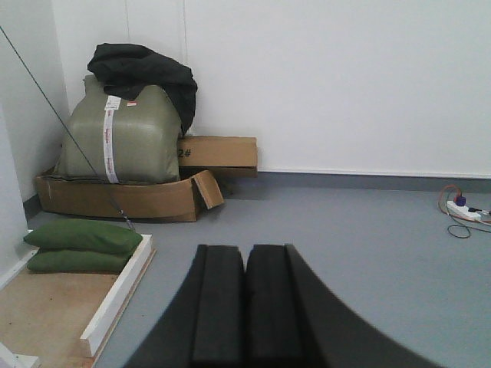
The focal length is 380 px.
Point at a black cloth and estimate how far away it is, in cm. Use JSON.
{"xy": [126, 67], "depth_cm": 200.5}
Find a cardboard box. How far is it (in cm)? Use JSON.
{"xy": [178, 201], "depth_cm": 196.0}
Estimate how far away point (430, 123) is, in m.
2.282
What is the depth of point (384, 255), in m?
1.741
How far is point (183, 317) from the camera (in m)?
0.093
